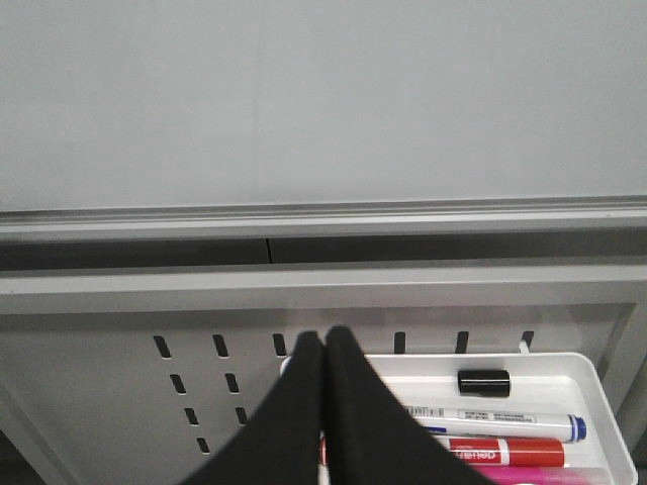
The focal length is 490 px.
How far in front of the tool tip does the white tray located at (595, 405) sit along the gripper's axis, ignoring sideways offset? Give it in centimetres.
15.0 cm along the approach axis.
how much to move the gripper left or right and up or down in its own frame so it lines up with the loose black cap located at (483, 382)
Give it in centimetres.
The sideways and vertical offset from the gripper's axis to the loose black cap located at (483, 382) is 10.5 cm right and 13.6 cm down.
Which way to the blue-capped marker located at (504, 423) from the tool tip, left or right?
Easy: right.
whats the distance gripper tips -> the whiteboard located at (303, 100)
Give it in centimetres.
Estimated at 14.2 cm.
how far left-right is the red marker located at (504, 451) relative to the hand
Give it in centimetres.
From here, 10.3 cm right.
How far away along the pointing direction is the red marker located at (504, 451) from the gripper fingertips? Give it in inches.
Roughly 4.9 in ahead of the tips.
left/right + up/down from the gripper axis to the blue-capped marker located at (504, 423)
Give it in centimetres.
It's 10.9 cm right and 14.3 cm down in the gripper's frame.
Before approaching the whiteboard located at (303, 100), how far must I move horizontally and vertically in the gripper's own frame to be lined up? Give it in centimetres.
The sideways and vertical offset from the gripper's axis to the whiteboard located at (303, 100) is 0.9 cm left and 4.8 cm up.
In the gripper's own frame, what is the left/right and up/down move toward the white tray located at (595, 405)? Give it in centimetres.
In gripper coordinates, pointing the fingers straight at the white tray located at (595, 405) calls for a shift of 16.8 cm right and 13.8 cm down.
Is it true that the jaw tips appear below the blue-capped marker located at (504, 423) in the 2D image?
No.
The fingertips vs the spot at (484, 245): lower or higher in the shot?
The fingertips are lower in the shot.
